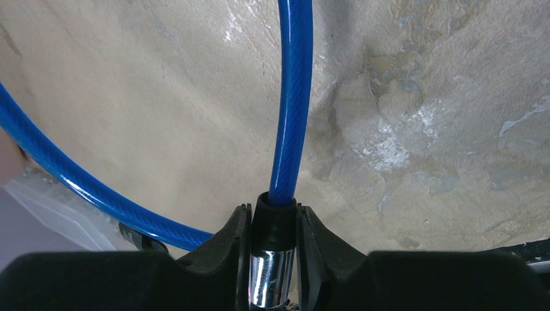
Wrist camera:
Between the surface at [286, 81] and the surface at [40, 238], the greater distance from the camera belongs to the surface at [40, 238].
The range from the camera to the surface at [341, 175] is 18 cm.
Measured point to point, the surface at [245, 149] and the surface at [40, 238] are 71 cm apart.
